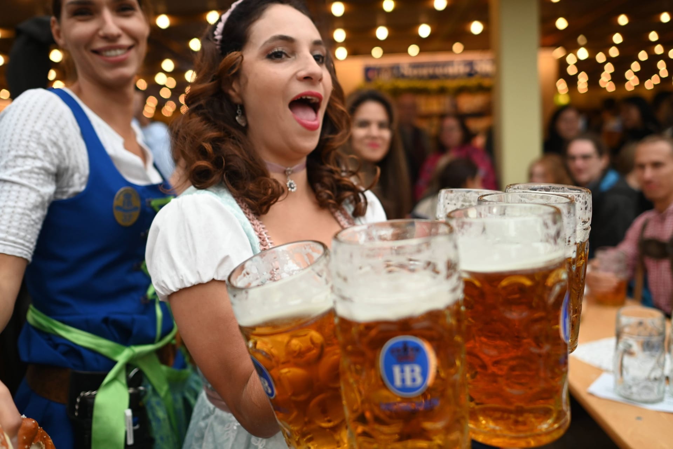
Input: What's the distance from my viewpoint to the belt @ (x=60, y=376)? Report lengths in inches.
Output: 49.4in
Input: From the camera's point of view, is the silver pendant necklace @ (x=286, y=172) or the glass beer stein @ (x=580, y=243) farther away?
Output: the silver pendant necklace
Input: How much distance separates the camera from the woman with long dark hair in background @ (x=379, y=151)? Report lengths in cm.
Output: 259.5cm
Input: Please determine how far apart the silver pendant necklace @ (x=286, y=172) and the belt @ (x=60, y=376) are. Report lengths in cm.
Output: 51.2cm
